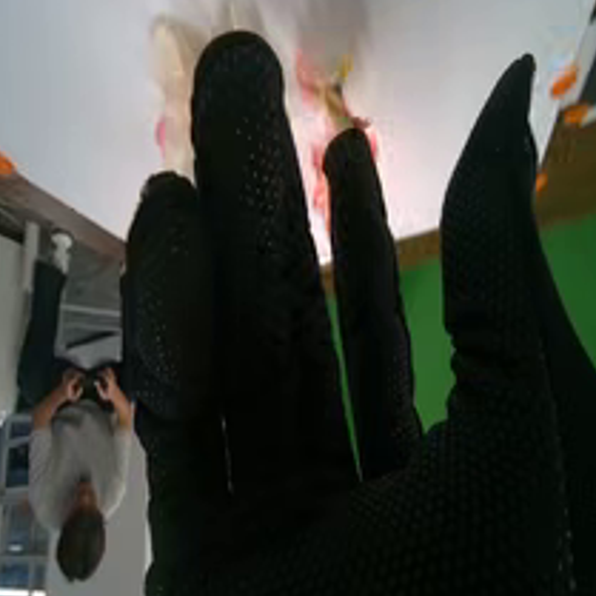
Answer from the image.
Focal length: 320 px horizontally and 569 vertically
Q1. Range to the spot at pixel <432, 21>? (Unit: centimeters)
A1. It's roughly 14.2 cm from the lens.

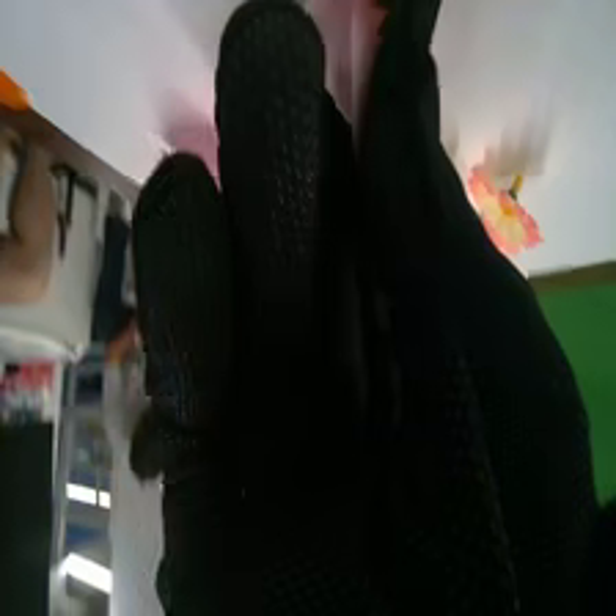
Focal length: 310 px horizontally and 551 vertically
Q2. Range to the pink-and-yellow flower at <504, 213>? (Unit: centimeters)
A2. It's roughly 16.3 cm from the lens.

